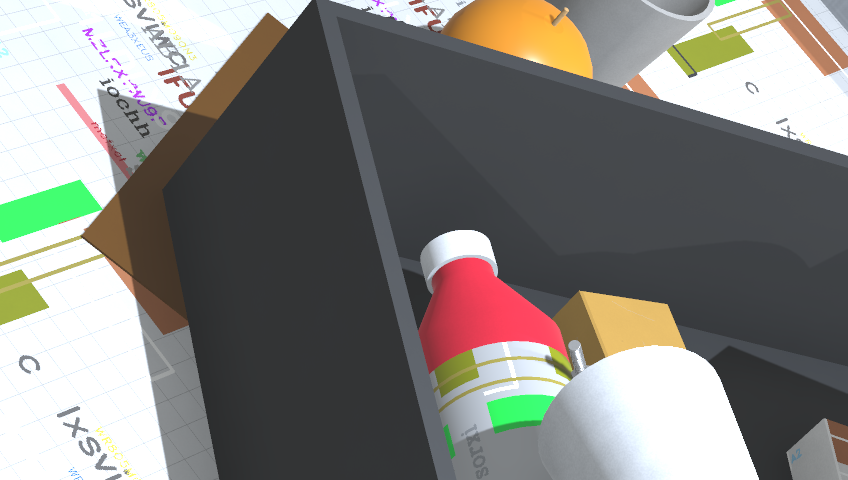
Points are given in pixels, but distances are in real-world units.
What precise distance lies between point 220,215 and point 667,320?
20.8 centimetres

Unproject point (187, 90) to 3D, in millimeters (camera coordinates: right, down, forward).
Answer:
(-100, -63, 1187)

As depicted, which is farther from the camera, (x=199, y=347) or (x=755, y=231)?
(x=755, y=231)

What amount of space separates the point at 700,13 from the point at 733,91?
150 mm

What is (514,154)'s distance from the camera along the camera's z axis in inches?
45.37

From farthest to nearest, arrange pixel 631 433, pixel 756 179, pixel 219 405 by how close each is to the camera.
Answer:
1. pixel 756 179
2. pixel 219 405
3. pixel 631 433

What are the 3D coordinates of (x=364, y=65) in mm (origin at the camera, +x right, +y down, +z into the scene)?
(-23, -68, 1090)

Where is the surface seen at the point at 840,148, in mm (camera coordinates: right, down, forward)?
(217, -48, 1463)

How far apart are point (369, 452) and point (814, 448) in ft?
1.09

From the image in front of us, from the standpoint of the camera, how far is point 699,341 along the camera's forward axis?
1.27 metres

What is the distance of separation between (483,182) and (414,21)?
0.572 ft

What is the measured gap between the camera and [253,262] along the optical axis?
3.484 ft

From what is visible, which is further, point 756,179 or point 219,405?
point 756,179

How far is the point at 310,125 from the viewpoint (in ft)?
3.44

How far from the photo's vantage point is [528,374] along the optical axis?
108.2 centimetres

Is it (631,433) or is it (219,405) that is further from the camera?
(219,405)

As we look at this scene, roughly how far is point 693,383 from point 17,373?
0.809 ft

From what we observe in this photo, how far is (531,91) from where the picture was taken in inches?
44.23

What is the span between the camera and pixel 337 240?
1.01 meters

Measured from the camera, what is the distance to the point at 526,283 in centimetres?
122.4

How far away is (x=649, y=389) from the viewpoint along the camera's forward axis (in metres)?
1.00

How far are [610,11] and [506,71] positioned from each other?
0.18m

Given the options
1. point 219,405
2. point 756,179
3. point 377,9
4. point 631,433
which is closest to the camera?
point 631,433
